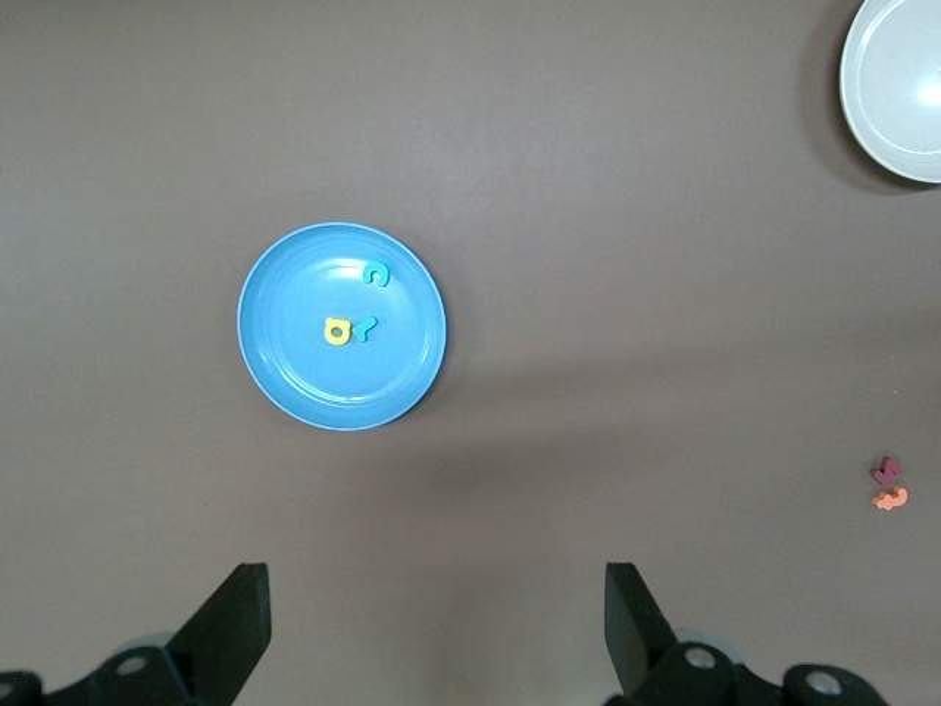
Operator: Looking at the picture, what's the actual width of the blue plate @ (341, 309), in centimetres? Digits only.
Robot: 19.7
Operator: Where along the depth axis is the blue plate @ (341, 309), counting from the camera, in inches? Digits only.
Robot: 21.6
